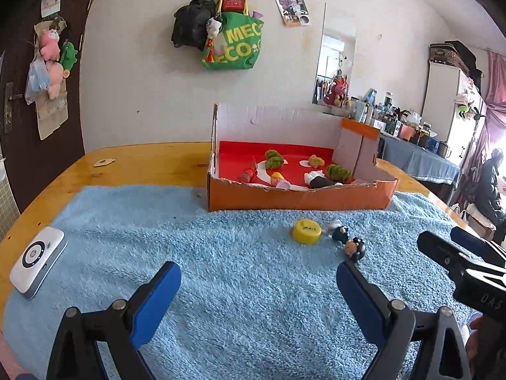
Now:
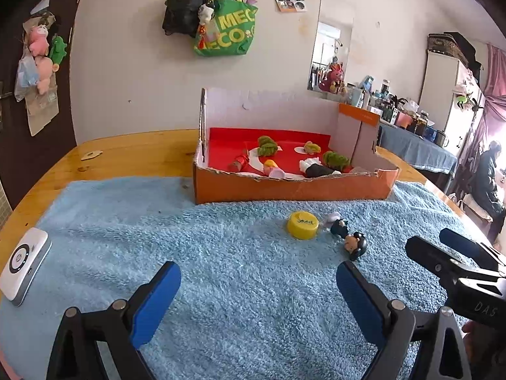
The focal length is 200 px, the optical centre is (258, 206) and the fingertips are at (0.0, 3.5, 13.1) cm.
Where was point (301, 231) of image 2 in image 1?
[305, 237]
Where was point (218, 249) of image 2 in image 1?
[229, 251]
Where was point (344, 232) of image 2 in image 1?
[345, 238]
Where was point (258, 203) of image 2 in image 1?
[266, 211]
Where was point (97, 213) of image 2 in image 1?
[113, 217]
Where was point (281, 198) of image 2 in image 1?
[287, 207]
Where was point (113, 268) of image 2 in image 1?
[131, 266]
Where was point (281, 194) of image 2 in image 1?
[287, 204]
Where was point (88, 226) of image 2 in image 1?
[105, 228]
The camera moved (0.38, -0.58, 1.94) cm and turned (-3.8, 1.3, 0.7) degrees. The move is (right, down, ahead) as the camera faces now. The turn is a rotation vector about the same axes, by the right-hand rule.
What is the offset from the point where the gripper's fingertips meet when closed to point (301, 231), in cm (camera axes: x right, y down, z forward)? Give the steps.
Same point in image 1: (305, 237)
Lens distortion: small
With the camera's turn undone = (305, 237) rotated by (3.8, -1.3, -0.7) degrees = (300, 223)
Shift in y = 223 - 231 = -8 px, too small to triangulate
Depth by eye ≈ 18.1 cm
Right of the camera = (x - centre x) * depth / focal length = (301 - 258) * 18.1 / 200 = 3.9 cm
Down from the camera = (y - centre y) * depth / focal length = (231 - 206) * 18.1 / 200 = 2.3 cm
From the fingertips = (right, down, depth) - fingertips = (3.9, 2.3, 18.1) - (0.0, 3.5, 13.1) = (3.9, -1.2, 5.0) cm
If I closed now, would that point be between the fingertips? no
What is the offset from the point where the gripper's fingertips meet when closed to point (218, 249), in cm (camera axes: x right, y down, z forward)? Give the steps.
Same point in image 1: (229, 251)
Lens distortion: small
With the camera's turn undone = (229, 251) rotated by (3.8, -1.3, -0.7) degrees = (225, 238)
Shift in y = 238 - 249 = -11 px
Pixels from centre = 238 - 206 = 32 px
Depth = (focal length * move down - pixels from centre * move ahead) / shift = (200 * (-0.58) - 32 * 1.94) / (-11) = (-116 - 62.08) / (-11) = -178.08 / (-11) = 16.2 cm
Right of the camera = (x - centre x) * depth / focal length = (218 - 258) * 16.2 / 200 = -3.2 cm
Down from the camera = (y - centre y) * depth / focal length = (249 - 206) * 16.2 / 200 = 3.5 cm
From the fingertips = (right, down, depth) - fingertips = (-3.2, 3.5, 16.2) - (0.0, 3.5, 13.1) = (-3.2, 0.0, 3.1) cm
If I closed now, would that point be between the fingertips? no
